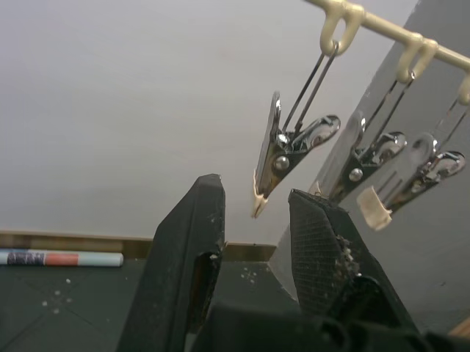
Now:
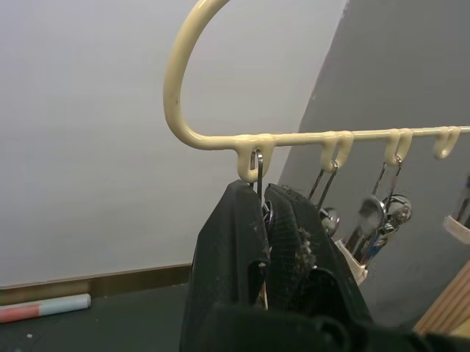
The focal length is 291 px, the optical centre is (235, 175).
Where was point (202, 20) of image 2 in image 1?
out of view
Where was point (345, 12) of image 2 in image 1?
out of view
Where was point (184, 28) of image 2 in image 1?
out of view
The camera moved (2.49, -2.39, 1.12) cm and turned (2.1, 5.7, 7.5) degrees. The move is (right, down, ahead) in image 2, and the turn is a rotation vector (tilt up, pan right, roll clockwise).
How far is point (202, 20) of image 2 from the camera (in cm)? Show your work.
Match in image 1: out of view, so can't triangulate
Depth by eye ≈ 8.4 cm
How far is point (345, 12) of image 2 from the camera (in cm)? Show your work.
Match in image 1: out of view, so can't triangulate
Depth by eye ≈ 81.4 cm
